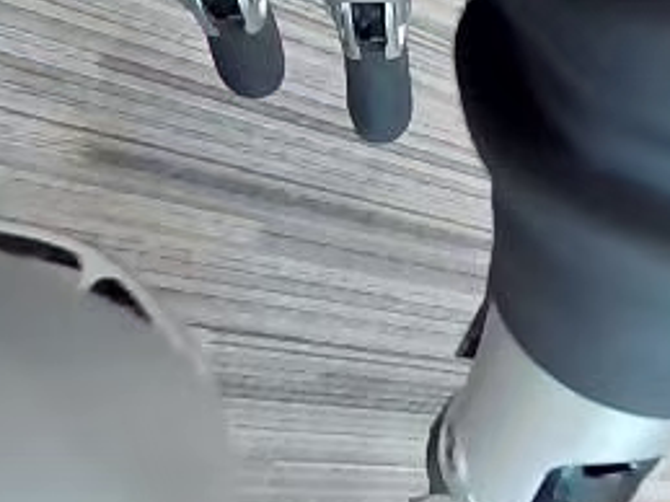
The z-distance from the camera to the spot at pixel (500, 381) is 5 inches.
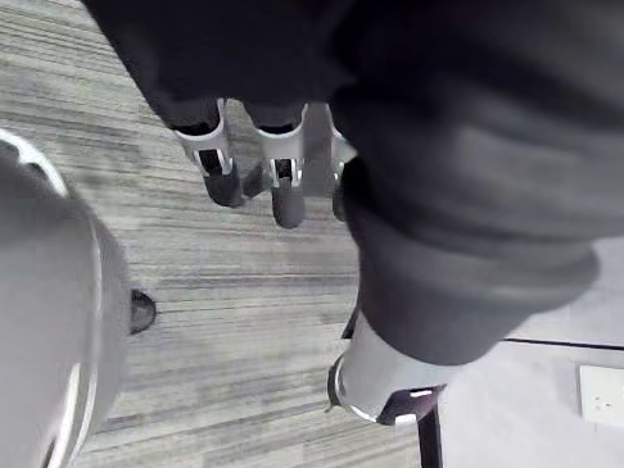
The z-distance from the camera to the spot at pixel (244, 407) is 24 inches.
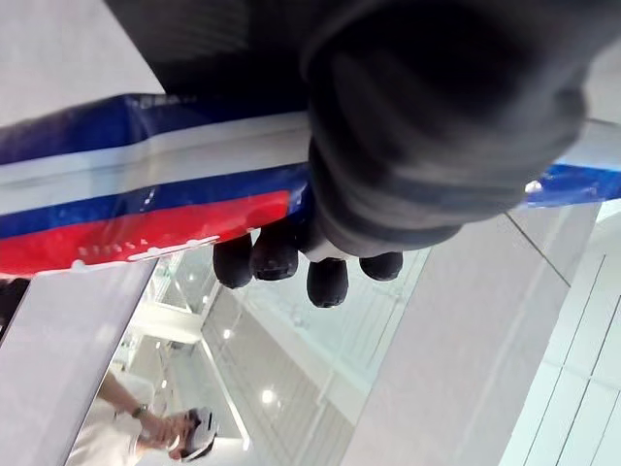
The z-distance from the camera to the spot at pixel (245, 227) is 4 inches.
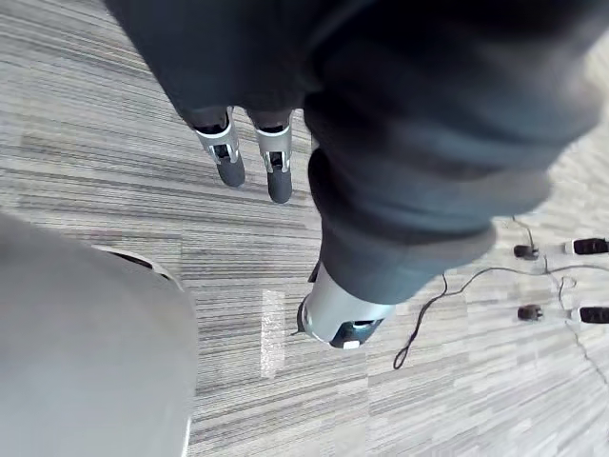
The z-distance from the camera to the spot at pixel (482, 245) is 4 inches.
